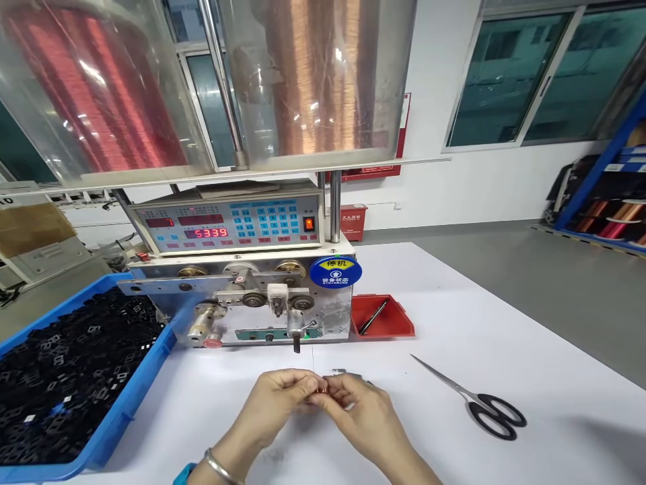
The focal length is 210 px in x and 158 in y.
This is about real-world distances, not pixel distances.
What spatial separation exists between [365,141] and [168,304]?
644 millimetres

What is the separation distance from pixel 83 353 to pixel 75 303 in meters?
0.282

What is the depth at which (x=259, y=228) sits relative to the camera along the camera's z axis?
0.300 metres

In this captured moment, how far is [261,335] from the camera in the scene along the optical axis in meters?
0.413

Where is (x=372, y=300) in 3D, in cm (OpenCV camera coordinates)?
(12.0, 19.1, 55.3)

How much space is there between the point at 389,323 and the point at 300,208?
433 millimetres

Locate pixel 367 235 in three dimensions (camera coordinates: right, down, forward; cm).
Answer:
(51.5, -10.6, 265.7)

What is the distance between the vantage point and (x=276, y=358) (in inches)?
17.38

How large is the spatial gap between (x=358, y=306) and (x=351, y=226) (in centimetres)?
199.2

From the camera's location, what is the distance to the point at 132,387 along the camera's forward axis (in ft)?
0.962

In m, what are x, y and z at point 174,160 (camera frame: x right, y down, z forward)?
(-0.250, -0.184, 0.320)

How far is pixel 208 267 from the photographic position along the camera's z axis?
316mm

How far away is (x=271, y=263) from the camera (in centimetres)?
32.6

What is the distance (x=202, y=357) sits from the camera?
1.381 feet

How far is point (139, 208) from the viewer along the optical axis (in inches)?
10.10

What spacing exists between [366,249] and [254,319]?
626 millimetres

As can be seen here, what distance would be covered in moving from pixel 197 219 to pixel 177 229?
0.113 m

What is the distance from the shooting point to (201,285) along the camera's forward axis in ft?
0.943
